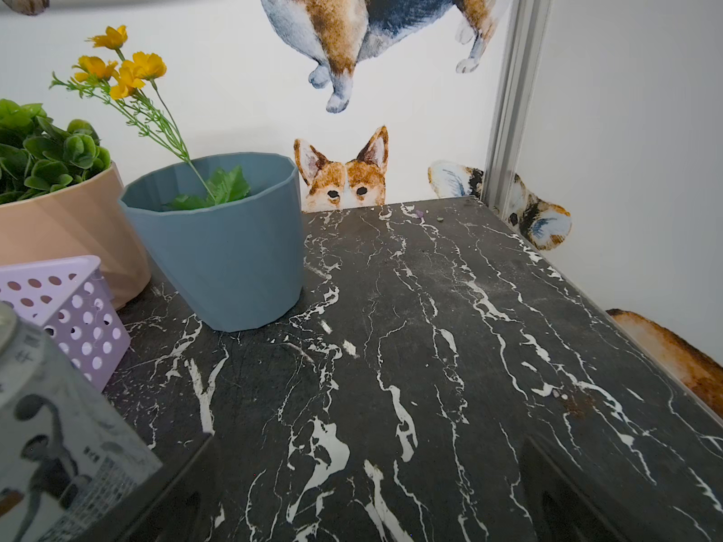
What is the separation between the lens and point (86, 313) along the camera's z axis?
229mm

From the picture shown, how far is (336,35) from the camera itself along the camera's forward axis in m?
0.402

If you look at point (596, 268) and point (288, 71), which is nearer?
point (596, 268)

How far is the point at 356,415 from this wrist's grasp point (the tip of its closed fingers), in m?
0.132

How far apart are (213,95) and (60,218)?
9.89 inches

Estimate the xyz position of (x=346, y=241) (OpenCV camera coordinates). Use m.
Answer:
(-0.020, -0.036, 0.409)

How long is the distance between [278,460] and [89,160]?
0.297 metres

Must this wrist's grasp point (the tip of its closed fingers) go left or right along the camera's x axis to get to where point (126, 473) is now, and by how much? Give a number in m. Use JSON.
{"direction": "left", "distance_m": 0.095}

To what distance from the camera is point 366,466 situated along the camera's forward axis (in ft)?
0.626

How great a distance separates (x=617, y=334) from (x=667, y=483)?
0.381 ft

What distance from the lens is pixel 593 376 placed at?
22.8 cm

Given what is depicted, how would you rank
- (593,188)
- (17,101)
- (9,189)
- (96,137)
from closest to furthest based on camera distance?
1. (9,189)
2. (96,137)
3. (593,188)
4. (17,101)

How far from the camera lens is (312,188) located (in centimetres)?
49.9

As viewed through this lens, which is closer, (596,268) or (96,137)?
(96,137)

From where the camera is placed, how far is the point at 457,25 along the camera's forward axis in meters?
0.407

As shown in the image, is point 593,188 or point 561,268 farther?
point 561,268

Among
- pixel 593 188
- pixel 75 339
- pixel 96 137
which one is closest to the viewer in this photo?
pixel 75 339

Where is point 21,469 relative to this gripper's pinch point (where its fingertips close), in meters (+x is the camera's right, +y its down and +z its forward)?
(-0.096, -0.001, -0.010)

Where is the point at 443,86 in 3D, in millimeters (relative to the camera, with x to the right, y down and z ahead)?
(120, -250, 442)

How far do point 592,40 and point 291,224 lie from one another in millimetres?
377

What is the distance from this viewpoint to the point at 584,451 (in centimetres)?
18.8

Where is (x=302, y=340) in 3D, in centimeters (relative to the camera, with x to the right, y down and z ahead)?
(-5.3, 5.9, 27.7)

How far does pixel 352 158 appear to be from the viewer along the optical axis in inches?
18.99

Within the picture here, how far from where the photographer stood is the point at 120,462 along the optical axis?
0.118m

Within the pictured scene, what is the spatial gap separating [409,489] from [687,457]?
175mm

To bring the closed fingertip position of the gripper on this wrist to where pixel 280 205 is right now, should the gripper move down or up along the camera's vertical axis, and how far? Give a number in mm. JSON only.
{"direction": "up", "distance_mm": 98}

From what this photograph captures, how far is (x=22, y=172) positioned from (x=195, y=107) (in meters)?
0.223
